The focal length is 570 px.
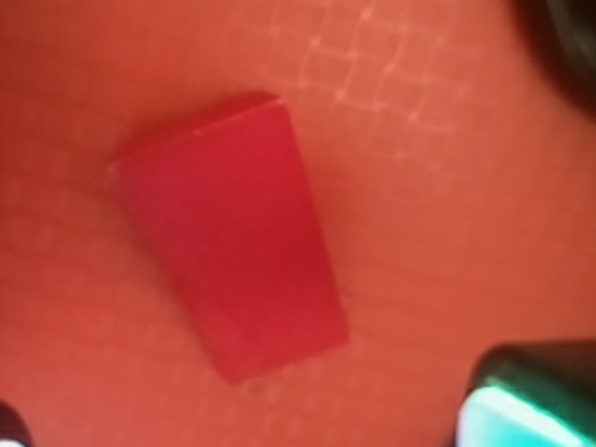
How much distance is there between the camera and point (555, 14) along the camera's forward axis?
110 mm

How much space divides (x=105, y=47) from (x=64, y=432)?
0.087 meters

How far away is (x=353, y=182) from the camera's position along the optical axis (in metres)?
0.122

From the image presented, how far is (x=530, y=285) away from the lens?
0.448 ft

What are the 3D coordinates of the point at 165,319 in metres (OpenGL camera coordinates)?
(-0.029, -0.021, -0.123)

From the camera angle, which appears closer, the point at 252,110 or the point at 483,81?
the point at 252,110

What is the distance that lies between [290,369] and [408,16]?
0.266ft

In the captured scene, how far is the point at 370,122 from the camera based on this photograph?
0.119 m

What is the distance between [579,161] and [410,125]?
0.042 m

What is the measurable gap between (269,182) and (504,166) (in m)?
0.057

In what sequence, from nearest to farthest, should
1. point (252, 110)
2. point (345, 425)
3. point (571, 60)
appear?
point (252, 110) < point (571, 60) < point (345, 425)

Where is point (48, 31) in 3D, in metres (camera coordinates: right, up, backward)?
(-0.047, 0.036, -0.103)

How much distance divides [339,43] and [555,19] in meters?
0.042

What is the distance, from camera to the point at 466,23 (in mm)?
117

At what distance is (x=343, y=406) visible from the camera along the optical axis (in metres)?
0.137

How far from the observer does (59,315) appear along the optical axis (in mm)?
118

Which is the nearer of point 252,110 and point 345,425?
point 252,110

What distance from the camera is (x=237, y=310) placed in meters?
0.115

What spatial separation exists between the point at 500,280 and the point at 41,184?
0.342 ft

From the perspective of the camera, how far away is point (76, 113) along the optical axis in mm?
108

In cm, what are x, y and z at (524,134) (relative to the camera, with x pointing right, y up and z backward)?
(5.0, 1.9, -12.5)

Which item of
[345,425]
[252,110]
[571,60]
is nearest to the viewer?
[252,110]
